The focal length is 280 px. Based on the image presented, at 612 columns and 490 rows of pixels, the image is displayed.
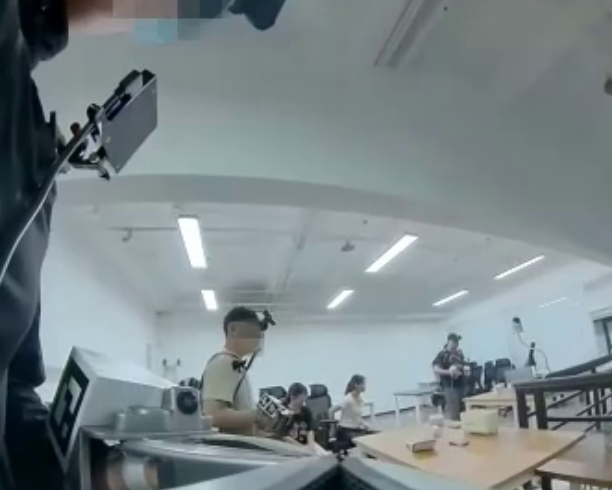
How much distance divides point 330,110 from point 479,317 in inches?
243.70

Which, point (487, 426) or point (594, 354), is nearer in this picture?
point (487, 426)

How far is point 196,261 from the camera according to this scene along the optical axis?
3.72m

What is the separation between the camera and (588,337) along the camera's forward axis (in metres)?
3.48

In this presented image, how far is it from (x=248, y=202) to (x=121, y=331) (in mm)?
4261

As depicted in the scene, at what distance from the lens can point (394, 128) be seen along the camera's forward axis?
1897 millimetres

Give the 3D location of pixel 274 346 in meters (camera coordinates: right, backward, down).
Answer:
(-0.742, -5.924, 2.218)

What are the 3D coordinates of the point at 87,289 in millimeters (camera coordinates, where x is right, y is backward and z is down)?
(-2992, -3389, 432)

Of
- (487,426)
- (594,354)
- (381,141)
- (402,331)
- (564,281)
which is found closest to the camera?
(487,426)

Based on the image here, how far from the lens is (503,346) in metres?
4.97

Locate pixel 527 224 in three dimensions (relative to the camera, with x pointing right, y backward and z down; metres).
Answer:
(1.785, -1.917, -0.268)

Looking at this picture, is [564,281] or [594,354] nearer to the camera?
[594,354]

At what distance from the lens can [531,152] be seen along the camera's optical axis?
235.6 cm

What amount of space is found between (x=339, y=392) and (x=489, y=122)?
18.453 feet

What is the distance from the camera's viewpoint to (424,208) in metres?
1.73

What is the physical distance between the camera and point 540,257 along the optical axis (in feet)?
14.44

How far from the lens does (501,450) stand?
875 millimetres

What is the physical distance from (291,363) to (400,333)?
2769mm

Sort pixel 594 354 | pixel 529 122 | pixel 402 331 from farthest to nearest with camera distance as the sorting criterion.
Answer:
pixel 402 331 > pixel 594 354 > pixel 529 122

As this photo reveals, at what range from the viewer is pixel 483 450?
0.94 metres

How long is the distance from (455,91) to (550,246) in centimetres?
175.8

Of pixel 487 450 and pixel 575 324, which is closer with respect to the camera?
pixel 487 450

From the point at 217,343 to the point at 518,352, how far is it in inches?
265.99
